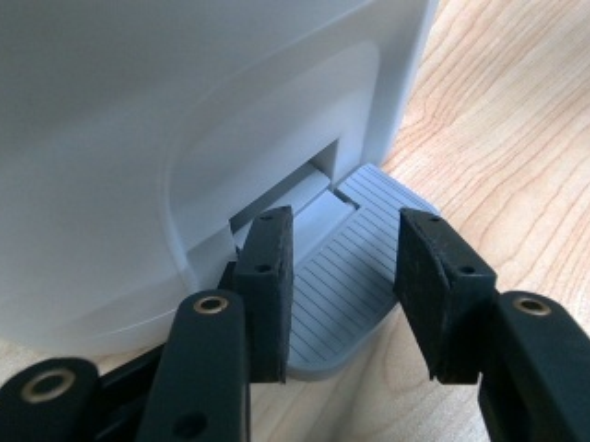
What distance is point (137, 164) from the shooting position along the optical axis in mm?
91

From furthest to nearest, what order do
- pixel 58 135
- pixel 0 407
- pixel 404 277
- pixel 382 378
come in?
1. pixel 382 378
2. pixel 404 277
3. pixel 58 135
4. pixel 0 407

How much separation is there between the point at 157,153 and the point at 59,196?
0.022m

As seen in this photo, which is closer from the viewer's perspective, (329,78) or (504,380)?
(504,380)

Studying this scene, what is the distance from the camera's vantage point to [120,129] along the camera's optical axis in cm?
8.3

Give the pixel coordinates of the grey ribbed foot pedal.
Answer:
(343, 295)

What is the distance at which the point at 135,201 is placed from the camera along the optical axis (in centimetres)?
9.7

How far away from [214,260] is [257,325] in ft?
0.138

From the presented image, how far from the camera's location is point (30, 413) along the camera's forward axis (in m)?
0.053

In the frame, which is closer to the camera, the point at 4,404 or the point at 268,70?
the point at 4,404

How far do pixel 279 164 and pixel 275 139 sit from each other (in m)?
0.012

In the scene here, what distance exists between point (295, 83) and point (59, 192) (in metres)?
0.065

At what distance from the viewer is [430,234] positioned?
0.094 m

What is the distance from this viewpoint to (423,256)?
9.1cm

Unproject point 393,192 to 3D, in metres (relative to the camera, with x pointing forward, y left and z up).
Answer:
(0.177, -0.044, 0.013)

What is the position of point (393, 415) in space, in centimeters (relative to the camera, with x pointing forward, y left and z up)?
(15.3, -3.8, -7.5)

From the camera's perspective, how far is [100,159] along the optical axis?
0.278ft

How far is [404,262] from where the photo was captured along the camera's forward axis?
112mm
